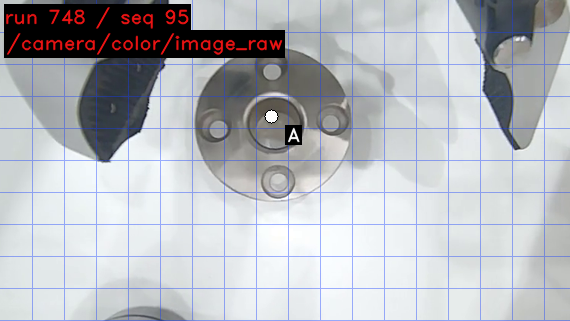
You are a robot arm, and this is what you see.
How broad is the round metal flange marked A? I'd say 2 inches.
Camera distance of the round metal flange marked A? I'd estimate 5 inches.
